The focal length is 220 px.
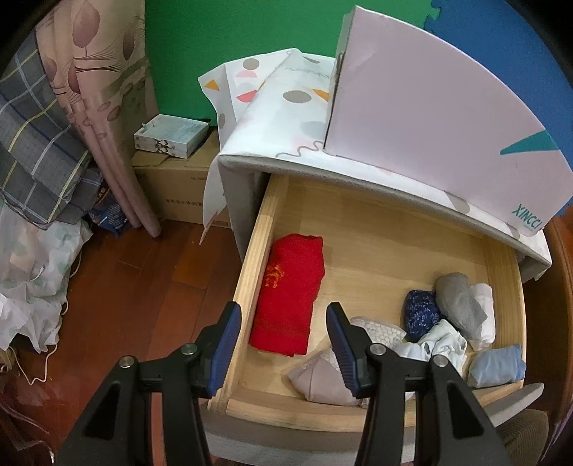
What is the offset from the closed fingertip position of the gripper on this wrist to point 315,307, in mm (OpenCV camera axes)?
(37, 34, 112)

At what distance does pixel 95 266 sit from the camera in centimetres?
55.2

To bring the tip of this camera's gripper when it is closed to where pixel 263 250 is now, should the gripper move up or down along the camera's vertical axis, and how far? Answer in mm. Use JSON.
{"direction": "up", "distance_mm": 31}

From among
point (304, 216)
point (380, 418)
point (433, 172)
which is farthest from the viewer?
point (304, 216)

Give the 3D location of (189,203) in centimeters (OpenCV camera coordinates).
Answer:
(-25.3, -11.8, 55.6)

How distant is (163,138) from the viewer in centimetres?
44.6

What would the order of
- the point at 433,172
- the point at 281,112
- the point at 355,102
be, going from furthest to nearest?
the point at 281,112 → the point at 433,172 → the point at 355,102

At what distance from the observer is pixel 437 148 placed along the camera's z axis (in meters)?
0.122

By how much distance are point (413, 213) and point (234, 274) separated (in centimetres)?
45.4

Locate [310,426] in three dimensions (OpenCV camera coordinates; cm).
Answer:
(2.1, 13.5, 12.4)

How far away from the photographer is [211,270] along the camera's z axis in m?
0.581

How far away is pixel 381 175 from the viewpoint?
15.0 centimetres

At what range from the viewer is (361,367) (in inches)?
2.58

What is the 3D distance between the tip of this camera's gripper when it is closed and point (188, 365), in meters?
0.073

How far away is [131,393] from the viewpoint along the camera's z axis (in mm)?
47

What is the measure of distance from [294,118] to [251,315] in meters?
0.179

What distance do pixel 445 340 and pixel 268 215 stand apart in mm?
236

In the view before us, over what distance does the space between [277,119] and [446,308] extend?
27.7 cm

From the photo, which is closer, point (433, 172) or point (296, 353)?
point (433, 172)

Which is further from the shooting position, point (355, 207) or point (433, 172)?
point (355, 207)

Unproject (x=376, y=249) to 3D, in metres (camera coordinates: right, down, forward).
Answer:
(0.129, 0.004, 0.284)

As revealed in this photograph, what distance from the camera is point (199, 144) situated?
0.506 m

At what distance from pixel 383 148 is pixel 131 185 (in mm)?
500

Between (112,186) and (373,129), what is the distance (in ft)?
1.970

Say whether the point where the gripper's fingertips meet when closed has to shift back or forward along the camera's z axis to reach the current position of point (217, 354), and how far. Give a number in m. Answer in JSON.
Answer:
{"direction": "back", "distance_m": 0.056}

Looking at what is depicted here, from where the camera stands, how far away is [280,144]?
15.8cm

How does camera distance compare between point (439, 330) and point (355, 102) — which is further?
point (439, 330)
